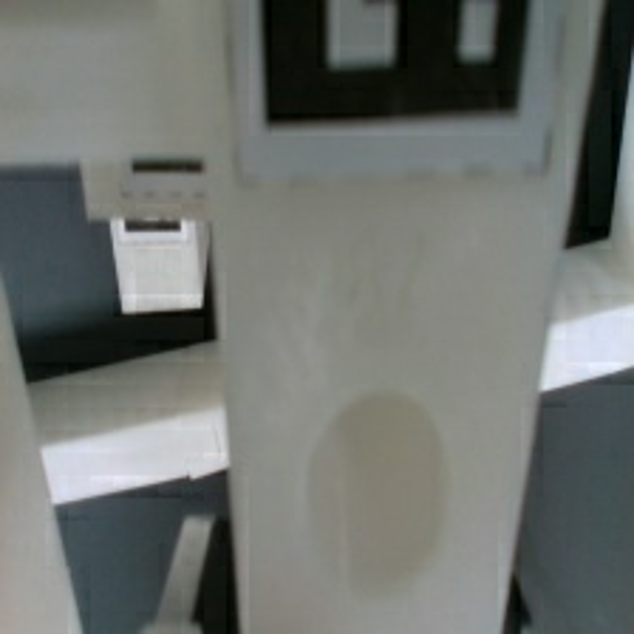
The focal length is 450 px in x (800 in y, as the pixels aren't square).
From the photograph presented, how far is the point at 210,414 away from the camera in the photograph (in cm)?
20.0

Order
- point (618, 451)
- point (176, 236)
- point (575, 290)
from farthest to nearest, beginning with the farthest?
point (618, 451) → point (575, 290) → point (176, 236)

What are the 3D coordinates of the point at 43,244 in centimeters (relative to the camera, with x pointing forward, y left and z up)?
(20.3, 12.6, 1.7)

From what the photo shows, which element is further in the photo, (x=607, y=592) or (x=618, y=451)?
(x=607, y=592)

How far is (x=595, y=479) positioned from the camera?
261 mm

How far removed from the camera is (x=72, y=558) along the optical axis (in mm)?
270

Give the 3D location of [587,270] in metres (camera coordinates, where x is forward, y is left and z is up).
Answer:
(0.194, -0.115, 0.010)

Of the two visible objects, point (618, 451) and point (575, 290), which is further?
point (618, 451)

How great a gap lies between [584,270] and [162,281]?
0.176m

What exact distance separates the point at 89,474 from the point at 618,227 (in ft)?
0.798

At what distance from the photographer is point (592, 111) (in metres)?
0.189

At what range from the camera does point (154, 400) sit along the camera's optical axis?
8.17 inches

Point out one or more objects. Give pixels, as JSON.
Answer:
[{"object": "black-and-white tag", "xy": [397, 58]}]

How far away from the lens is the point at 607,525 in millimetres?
273

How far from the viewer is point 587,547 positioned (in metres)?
0.279

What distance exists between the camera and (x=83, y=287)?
210mm

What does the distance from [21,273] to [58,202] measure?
3.1cm

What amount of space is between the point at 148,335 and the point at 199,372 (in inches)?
1.16
